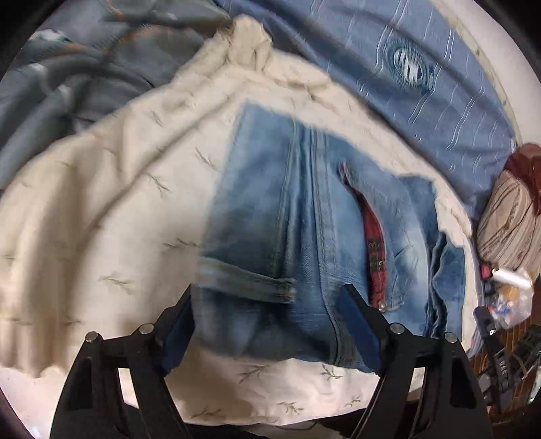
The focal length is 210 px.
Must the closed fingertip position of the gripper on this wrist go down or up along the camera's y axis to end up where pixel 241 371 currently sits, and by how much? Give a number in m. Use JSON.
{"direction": "down", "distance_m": 0.063}

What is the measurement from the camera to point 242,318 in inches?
3.43

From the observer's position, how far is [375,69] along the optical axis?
275 millimetres

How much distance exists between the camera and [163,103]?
160mm

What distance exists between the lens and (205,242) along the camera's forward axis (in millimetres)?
91

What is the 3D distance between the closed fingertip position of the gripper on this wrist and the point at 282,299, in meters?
0.03

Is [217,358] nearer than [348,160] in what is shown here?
Yes

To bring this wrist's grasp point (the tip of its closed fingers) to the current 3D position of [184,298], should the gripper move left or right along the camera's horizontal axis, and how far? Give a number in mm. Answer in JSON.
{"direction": "left", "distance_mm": 39}

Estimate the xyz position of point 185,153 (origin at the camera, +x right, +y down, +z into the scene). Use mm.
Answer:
(-73, -68, 159)

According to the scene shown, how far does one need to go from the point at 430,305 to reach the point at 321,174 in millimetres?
222

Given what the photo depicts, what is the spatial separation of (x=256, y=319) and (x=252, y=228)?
0.05 metres

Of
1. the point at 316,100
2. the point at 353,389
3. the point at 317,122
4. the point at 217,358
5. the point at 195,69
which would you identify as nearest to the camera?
the point at 217,358

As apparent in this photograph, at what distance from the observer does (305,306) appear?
10.2 centimetres

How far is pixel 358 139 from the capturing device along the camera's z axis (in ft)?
0.94

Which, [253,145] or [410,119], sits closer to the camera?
[253,145]

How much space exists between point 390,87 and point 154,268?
498mm

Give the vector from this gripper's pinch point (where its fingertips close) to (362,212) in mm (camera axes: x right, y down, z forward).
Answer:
(70, -50, 13)

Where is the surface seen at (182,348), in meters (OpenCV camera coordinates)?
(-0.037, 0.049, 0.071)

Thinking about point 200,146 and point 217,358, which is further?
point 200,146

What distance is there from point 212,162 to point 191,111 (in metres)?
0.07

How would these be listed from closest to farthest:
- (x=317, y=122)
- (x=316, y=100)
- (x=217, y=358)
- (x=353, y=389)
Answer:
(x=217, y=358)
(x=353, y=389)
(x=317, y=122)
(x=316, y=100)

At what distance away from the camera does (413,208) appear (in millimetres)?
197

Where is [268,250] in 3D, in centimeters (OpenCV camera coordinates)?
(-0.1, 0.9, 10.8)

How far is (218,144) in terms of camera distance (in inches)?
6.90

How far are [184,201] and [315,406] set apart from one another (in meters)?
0.20

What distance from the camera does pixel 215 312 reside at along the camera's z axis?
0.08 meters

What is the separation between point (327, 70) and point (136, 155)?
358 millimetres
